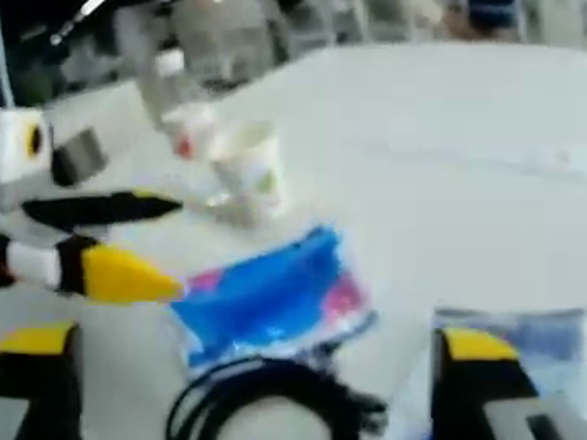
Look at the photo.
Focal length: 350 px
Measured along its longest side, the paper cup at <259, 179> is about 98 millimetres.
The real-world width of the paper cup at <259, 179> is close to 57 millimetres.
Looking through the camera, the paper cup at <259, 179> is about 312 millimetres away.
